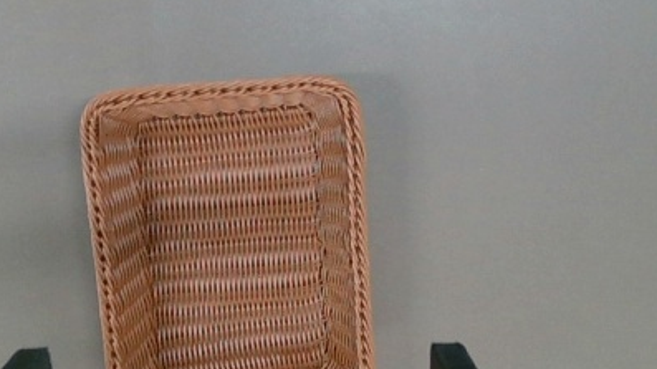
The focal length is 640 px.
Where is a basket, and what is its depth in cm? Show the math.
Pixel: (227, 194)
Opposite edges: (97, 272), (366, 253)
Span in the image = sqrt((366 - 97)^2 + (272 - 253)^2) = 270 px
Physical span ≈ 24.1 cm
Depth = focal length * physical span / span in the image = 640 * 24.1 / 270 = 57.1 cm
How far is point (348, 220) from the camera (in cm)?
56.8
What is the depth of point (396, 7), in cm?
59.6
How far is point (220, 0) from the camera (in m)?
0.594
